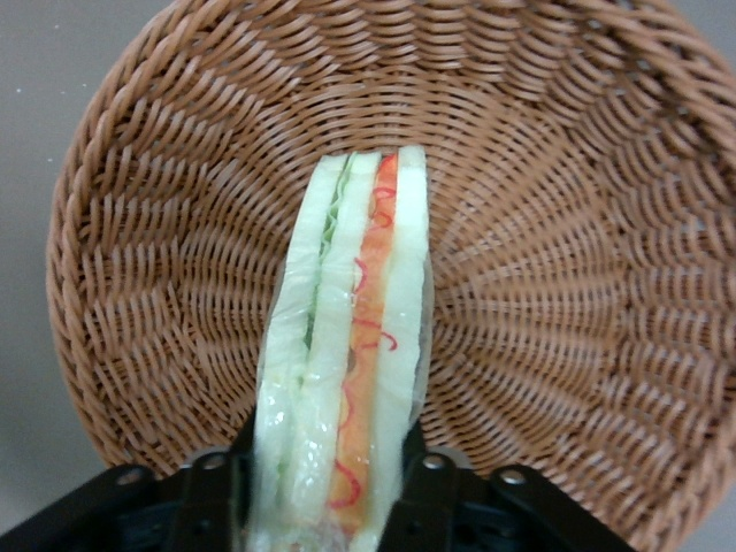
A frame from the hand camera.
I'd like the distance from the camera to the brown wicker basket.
About 7.8 inches.
